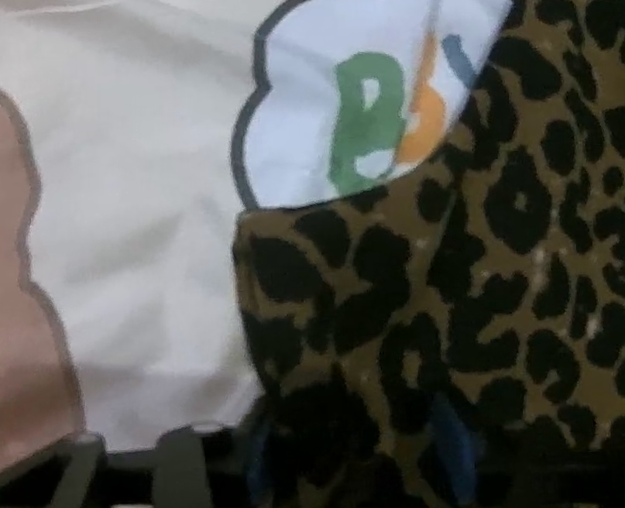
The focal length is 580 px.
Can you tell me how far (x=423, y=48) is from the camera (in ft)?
0.839

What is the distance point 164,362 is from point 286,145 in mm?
100

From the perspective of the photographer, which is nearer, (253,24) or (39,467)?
(39,467)

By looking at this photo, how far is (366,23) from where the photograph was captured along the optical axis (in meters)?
0.250

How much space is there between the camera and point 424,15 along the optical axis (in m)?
0.257

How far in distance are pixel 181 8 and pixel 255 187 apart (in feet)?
0.280

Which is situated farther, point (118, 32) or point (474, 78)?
point (474, 78)

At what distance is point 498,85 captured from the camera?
0.252 metres

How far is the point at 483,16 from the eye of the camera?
0.265m

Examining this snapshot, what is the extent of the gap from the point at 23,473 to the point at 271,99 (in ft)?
0.607

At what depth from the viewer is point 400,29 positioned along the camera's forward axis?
25.3cm

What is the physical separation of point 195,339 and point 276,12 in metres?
0.144

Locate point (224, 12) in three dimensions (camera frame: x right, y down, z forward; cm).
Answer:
(-4.0, -10.4, 23.2)

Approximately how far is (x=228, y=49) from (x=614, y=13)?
21.0 centimetres

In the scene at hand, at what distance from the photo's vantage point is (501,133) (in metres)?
0.249

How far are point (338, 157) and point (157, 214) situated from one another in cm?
7.8

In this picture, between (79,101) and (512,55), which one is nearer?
(79,101)

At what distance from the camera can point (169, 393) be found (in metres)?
0.212

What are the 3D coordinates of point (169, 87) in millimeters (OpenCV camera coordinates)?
(-59, -68, 222)

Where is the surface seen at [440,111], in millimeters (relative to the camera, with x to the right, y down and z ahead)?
(58, -66, 255)

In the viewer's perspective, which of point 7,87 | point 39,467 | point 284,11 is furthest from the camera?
point 284,11

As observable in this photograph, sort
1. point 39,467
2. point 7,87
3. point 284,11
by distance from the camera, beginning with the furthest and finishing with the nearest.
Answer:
1. point 284,11
2. point 7,87
3. point 39,467

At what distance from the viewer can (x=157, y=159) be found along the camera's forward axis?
0.717 ft
